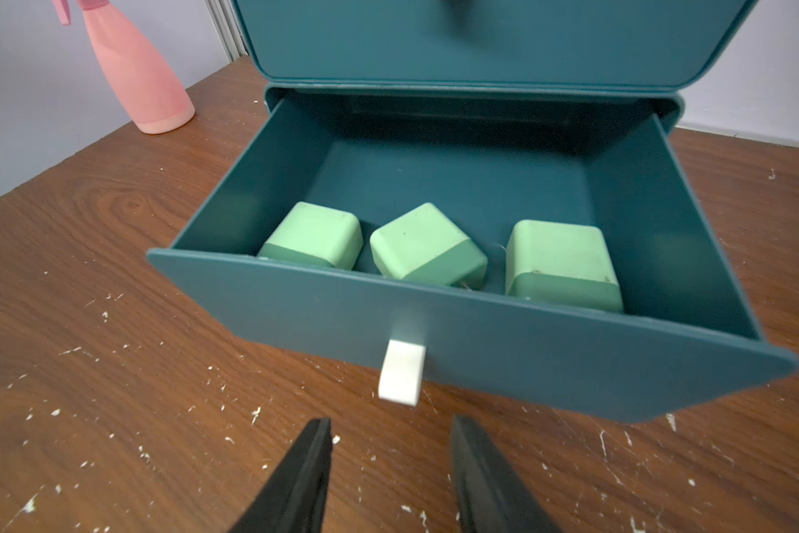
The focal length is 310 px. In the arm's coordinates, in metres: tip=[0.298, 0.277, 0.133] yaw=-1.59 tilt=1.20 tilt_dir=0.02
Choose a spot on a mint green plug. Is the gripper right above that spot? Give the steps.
Mint green plug: at (317, 235)
Going straight down, the gripper lands at: (401, 496)
Error right in the image ≈ -0.033 m
Error up in the image ≈ 0.085 m
Image right, in the arm's axes = (cos(yaw), sin(yaw)) = (cos(-1.59), sin(-1.59)) = (-0.019, -1.000)
Image up, in the arm's axes = (-sin(yaw), cos(yaw)) = (1.000, -0.019)
Move = error right * image right + error up * image up = -0.033 * (-0.019, -1.000) + 0.085 * (1.000, -0.019) = (0.086, 0.031) m
New position = tip + move = (0.298, 0.277) + (0.086, 0.031) = (0.384, 0.308) m
Distance to move = sqrt(0.086^2 + 0.031^2) = 0.091 m
Lined up (within 0.02 m)? 0.091 >= 0.02, so no
